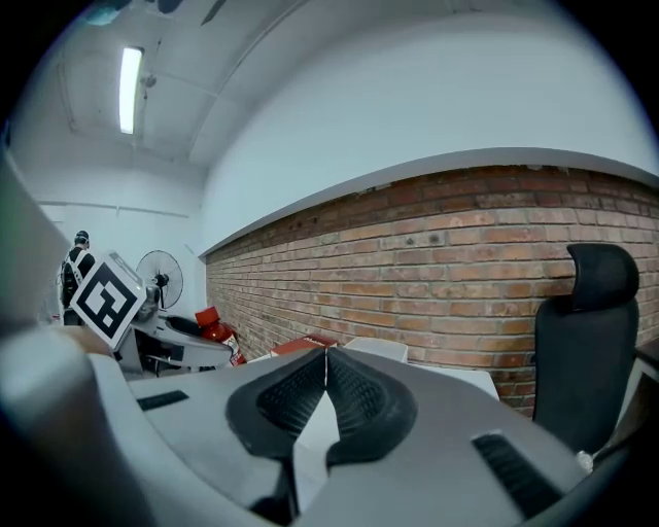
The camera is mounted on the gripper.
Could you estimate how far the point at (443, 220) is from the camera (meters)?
Around 0.44 m.
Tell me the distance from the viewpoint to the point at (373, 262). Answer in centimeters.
Around 59 cm.
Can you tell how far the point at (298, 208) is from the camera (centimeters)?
I'd estimate 74 cm.
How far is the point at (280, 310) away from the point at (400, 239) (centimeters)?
I get 76 cm.
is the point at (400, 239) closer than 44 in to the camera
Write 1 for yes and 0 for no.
1
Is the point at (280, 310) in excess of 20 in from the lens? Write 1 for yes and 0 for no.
1
